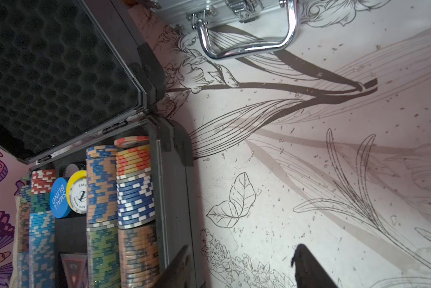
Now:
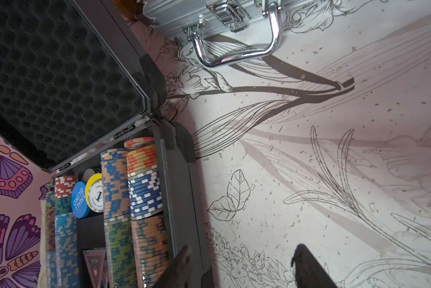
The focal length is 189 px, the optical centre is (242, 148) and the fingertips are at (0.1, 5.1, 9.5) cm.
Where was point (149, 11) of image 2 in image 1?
out of view
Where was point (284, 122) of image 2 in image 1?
[296, 123]
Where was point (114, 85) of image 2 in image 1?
[106, 74]
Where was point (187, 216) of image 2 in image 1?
[182, 224]
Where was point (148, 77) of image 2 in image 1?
[146, 69]
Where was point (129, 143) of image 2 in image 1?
[120, 141]
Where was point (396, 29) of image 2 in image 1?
[427, 28]
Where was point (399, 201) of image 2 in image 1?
[424, 214]
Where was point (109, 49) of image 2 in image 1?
[103, 34]
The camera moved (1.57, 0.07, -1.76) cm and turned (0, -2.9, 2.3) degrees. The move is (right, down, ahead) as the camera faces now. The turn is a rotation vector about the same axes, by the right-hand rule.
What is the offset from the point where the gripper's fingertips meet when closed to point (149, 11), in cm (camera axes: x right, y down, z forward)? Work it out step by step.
Match in image 1: out of view, so can't triangulate
Depth: about 20.2 cm
Right of the camera: about -10.0 cm
Down from the camera: about -13.6 cm
From the fingertips = (right, down, depth) - fingertips = (-10.0, -13.6, 20.2) - (0.1, 5.1, 9.5) = (-10.1, -18.7, 10.7) cm
Between the fingers? no
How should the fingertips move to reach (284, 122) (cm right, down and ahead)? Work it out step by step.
Match in image 1: (296, 123)
Lens distortion: small
Without the rotation = (296, 123) rotated by (0, 2.9, -2.3) degrees = (305, 120)
Shift in x = 305 - 284 = 21 px
Pixels from centre = 305 - 242 = 63 px
Depth = (focal length * move right - pixels from centre * move ahead) / shift = (189 * 1.57 - 63 * (-1.76)) / 21 = (296.73 - (-110.88)) / 21 = 407.61 / 21 = 19.4 cm
Right of the camera: about 4.2 cm
Down from the camera: about -2.5 cm
From the fingertips = (right, down, depth) - fingertips = (4.2, -2.5, 19.4) - (0.1, 5.1, 9.5) = (4.1, -7.6, 9.9) cm
Between the fingers? no
